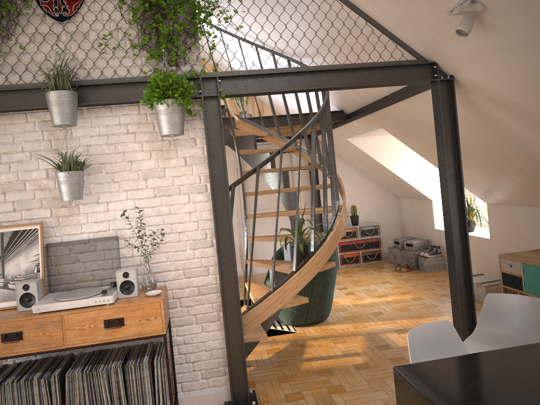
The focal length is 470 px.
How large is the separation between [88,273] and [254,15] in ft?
10.7

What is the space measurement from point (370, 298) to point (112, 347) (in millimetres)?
3620

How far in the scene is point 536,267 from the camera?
449 centimetres

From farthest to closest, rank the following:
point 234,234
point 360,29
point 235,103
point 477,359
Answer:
1. point 234,234
2. point 235,103
3. point 360,29
4. point 477,359

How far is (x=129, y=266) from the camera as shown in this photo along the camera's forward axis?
351 centimetres

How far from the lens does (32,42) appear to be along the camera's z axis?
3413mm

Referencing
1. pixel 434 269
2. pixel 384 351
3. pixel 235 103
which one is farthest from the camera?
pixel 235 103

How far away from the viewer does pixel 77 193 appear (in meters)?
3.23

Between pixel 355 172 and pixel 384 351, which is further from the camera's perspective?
pixel 355 172

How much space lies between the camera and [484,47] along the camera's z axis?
323 cm

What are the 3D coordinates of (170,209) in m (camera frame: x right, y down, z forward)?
(-0.76, 0.20, 3.56)

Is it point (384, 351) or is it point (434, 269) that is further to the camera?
point (434, 269)

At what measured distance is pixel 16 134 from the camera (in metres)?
3.39

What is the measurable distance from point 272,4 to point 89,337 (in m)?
3.41

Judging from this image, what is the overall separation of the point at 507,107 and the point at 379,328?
8.40 feet

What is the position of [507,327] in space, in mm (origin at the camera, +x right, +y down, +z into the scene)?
(1410, 861, 2774)

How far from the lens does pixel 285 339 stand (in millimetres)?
4886

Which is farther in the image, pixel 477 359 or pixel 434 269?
pixel 434 269

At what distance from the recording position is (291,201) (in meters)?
4.90

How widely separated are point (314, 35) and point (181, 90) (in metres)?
2.01

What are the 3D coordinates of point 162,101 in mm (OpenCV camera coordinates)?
(-750, -564, 3248)

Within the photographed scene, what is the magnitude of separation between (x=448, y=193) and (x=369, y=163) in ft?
13.4

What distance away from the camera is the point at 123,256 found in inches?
138
